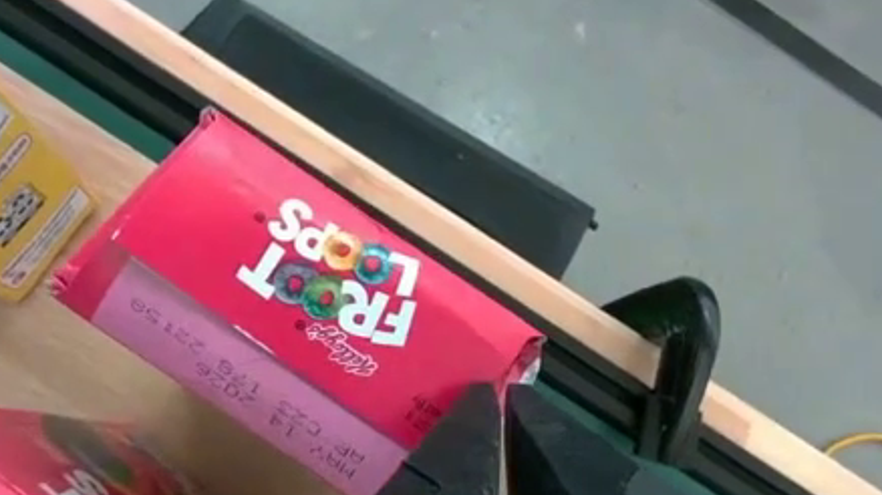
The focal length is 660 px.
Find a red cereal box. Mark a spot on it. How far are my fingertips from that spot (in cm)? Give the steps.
Where the fingertips would meet: at (512, 422), depth: about 10.9 cm
Red cereal box: at (262, 290), depth: about 10.8 cm
Ahead = object depth - fingertip depth = 10.8 - 10.9 = -0.1 cm
Right of the fingertips: about -4.1 cm
Down from the fingertips: about -2.2 cm
Total distance = sqrt(ahead^2 + right^2 + down^2) = sqrt((-0.1)^2 + (-4.1)^2 + (-2.2)^2) = 4.7 cm
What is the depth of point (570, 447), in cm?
8.1
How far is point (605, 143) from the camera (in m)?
1.25
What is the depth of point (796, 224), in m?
1.29
